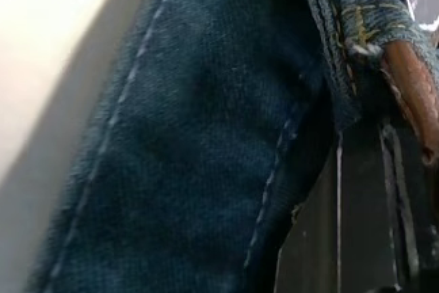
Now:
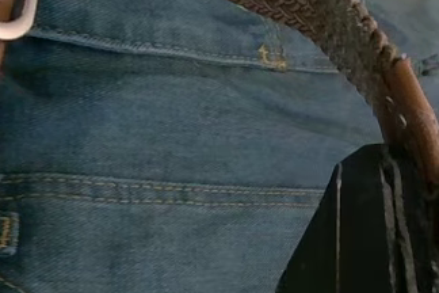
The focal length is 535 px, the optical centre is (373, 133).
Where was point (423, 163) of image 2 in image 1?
on the gripper
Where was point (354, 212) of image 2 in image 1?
on the gripper
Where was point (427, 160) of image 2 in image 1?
on the gripper
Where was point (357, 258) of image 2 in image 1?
on the gripper
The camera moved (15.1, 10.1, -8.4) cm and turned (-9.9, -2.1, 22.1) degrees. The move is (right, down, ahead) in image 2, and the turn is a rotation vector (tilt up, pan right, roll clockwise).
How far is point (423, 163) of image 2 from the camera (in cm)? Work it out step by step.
Match in image 1: it moves with the camera, so can't triangulate
Depth by eye ≈ 7.9 cm
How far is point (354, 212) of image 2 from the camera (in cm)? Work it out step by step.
Match in image 1: it moves with the camera, so can't triangulate
Depth by eye ≈ 6.8 cm
